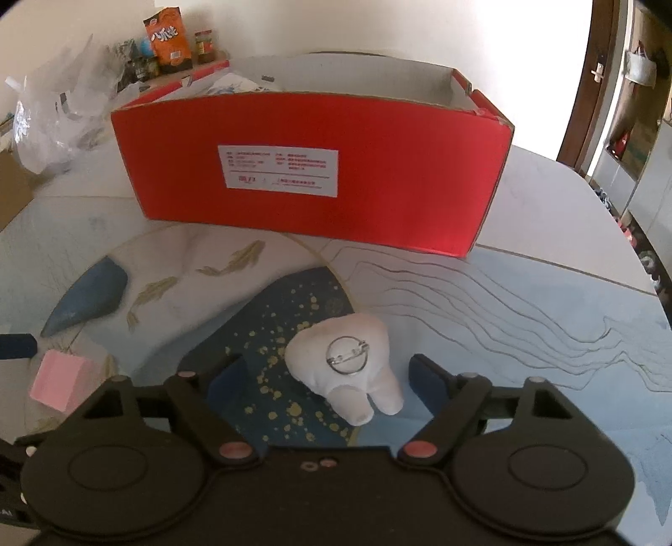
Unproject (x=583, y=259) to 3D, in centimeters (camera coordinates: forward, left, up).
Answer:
(22.4, -24.2, 2.7)

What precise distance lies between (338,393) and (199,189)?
0.178 m

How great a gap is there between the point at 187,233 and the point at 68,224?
0.607 feet

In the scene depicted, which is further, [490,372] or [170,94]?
[170,94]

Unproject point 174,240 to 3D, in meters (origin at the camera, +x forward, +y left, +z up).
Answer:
(0.232, 0.125, 0.038)

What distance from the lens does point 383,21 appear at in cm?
73.5

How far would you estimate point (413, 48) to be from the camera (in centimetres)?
78.4

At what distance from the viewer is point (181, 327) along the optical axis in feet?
0.585

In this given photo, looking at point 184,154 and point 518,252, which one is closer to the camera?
point 184,154

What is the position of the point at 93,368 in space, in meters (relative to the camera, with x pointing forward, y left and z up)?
(0.155, 0.150, -0.052)

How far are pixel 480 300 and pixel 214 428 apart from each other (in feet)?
0.602

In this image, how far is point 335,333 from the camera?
0.146 m

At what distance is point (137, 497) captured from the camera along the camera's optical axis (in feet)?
0.122

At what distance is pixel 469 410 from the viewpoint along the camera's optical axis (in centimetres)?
7.1

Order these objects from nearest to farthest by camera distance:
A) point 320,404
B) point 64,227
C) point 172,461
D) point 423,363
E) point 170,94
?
point 172,461, point 423,363, point 320,404, point 170,94, point 64,227

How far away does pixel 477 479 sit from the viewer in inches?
1.76

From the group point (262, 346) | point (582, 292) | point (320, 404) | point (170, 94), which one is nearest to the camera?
point (320, 404)

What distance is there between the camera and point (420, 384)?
12.3 cm

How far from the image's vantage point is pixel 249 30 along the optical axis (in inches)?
32.73

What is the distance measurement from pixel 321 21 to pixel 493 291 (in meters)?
1.080

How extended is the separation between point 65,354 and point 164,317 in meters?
0.081

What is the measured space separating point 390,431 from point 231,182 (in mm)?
186

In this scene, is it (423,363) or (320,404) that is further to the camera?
(320,404)
